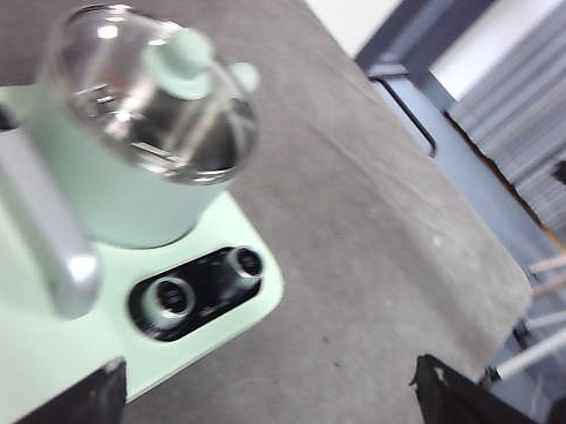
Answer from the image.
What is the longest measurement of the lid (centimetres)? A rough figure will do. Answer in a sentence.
I make the lid about 16 centimetres.

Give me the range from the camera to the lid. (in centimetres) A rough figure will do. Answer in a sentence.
That's 36 centimetres.

